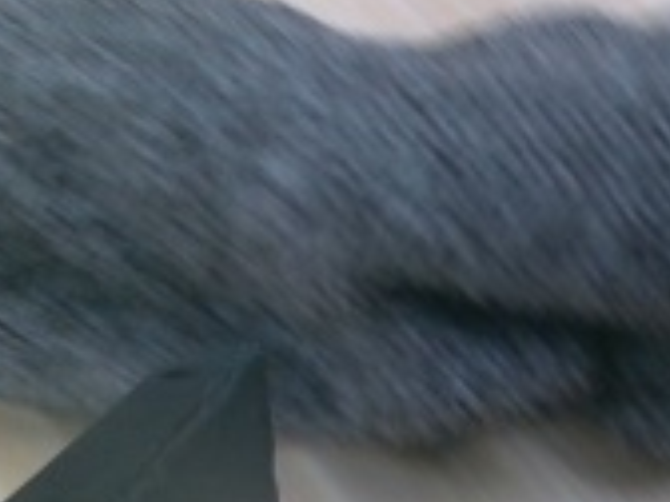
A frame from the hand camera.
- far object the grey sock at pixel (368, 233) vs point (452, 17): Point (452, 17).
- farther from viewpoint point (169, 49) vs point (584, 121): Point (169, 49).
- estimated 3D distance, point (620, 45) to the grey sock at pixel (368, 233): 47 mm.
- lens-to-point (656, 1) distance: 219 mm.
